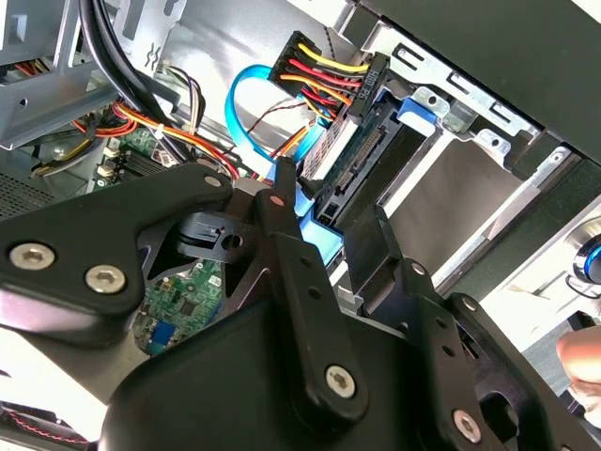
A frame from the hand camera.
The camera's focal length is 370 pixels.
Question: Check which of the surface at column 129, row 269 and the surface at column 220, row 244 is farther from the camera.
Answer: My answer is the surface at column 220, row 244.

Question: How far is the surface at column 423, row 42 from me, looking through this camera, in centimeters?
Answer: It's about 13.2 cm away.

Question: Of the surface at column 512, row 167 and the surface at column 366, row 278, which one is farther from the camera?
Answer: The surface at column 512, row 167 is more distant.

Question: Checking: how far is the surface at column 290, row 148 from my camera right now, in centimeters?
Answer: 26.2 cm, roughly.

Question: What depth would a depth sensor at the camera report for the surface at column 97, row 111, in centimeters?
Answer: Approximately 28.4 cm.

